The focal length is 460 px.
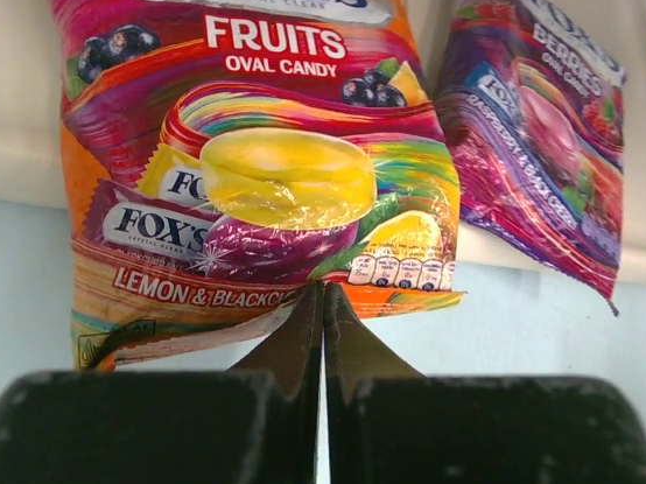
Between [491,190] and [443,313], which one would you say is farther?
[443,313]

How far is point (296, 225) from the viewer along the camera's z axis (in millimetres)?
128

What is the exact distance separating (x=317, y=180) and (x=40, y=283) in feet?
0.335

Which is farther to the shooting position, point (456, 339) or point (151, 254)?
point (456, 339)

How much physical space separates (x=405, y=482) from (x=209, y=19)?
14.1 centimetres

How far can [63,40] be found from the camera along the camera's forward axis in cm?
13.1

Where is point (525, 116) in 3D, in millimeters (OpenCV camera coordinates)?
(91, -57, 203)

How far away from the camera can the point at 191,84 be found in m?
0.129

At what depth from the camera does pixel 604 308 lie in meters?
0.290

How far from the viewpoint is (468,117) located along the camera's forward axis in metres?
0.181

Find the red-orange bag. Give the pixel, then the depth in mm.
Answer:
(254, 168), 126 mm

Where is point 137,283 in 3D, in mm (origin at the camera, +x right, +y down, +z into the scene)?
(-49, 11, 119)

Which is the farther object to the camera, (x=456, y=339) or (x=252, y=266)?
(x=456, y=339)

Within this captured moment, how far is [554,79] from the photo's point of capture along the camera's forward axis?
22.2 centimetres

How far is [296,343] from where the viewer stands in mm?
95

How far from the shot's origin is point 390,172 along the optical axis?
0.479 feet

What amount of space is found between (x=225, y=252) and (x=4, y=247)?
8.5cm

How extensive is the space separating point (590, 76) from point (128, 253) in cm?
24.4
